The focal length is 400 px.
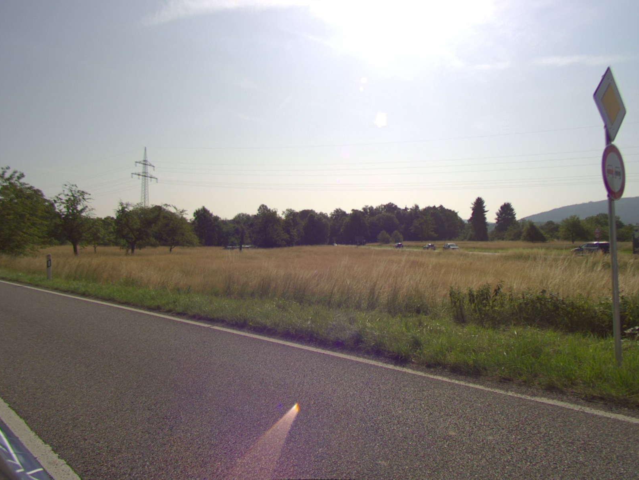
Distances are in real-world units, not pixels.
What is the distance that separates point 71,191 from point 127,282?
37.4 meters

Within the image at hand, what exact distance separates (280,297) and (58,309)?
15.4 feet

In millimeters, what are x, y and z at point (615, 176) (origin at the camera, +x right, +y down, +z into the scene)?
(3113, -649, 4207)

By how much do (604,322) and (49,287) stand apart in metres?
14.3

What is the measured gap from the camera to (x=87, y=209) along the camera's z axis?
4420cm

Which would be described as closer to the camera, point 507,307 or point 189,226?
point 507,307

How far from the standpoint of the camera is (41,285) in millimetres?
12741

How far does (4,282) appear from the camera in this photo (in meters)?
13.9

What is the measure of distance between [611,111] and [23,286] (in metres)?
15.5

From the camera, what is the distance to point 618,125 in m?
4.26

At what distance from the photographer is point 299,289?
921cm

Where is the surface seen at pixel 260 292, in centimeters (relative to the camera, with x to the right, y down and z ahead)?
(-143, 123, 959)

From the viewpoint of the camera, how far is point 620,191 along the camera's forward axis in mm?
4186

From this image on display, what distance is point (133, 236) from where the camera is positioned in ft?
173

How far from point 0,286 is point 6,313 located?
237 inches

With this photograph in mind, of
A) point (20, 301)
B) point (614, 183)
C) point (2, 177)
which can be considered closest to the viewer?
point (614, 183)

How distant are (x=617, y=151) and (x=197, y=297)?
801 centimetres

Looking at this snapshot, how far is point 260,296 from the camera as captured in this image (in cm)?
932

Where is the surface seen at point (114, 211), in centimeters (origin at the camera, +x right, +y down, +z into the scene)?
(-2506, -346, 4867)

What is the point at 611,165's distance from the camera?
4231 millimetres

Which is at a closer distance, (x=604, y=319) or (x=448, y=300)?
(x=604, y=319)

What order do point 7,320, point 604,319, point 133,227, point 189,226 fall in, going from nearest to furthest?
point 604,319 < point 7,320 < point 133,227 < point 189,226

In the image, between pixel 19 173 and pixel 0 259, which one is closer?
pixel 0 259
